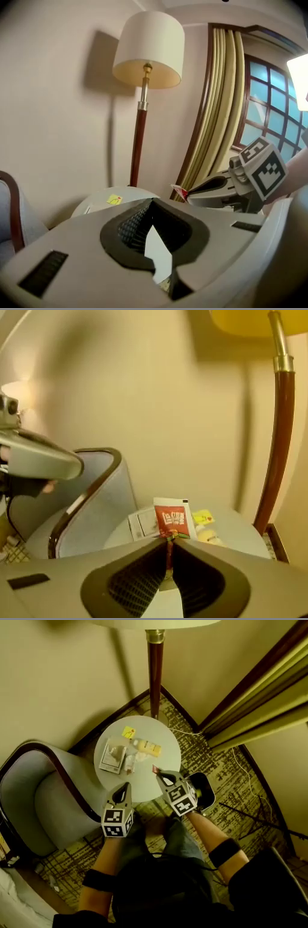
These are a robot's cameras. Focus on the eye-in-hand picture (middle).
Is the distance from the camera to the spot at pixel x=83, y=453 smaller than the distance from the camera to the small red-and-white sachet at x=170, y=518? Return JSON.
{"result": false}
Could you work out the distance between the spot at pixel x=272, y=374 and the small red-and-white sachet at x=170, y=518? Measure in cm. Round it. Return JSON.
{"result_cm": 78}
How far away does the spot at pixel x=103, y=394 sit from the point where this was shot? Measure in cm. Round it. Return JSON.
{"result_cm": 73}
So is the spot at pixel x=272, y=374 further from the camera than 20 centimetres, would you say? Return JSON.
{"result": true}
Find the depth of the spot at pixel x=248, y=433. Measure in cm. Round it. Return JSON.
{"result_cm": 59}
